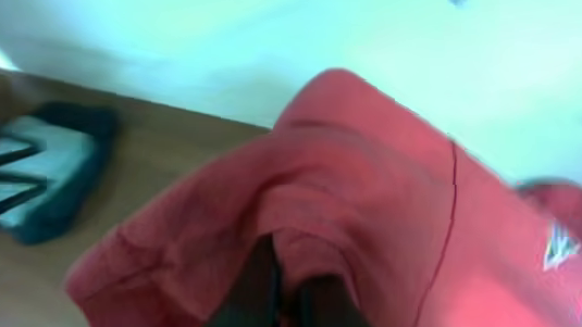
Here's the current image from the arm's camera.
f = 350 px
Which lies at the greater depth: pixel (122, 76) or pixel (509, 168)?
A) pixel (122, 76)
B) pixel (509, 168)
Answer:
A
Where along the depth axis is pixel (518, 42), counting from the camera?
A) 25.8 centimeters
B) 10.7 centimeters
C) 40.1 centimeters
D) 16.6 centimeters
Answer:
C
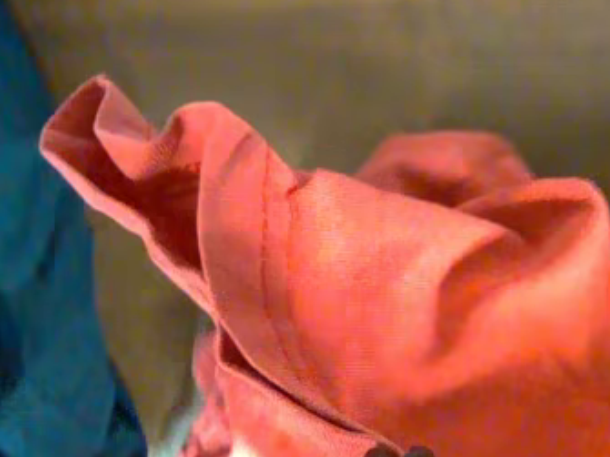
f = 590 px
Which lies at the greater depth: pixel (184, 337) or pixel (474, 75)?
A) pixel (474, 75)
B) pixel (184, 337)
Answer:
B
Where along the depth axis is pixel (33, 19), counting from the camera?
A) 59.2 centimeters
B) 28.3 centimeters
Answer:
B
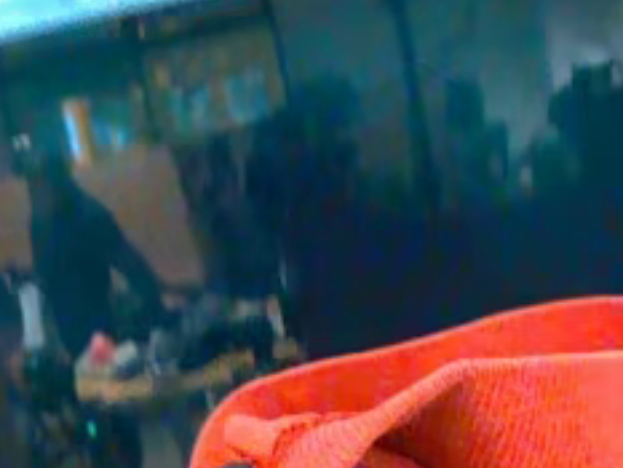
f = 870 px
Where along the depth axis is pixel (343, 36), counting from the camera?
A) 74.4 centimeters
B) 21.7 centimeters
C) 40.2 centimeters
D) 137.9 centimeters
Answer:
A
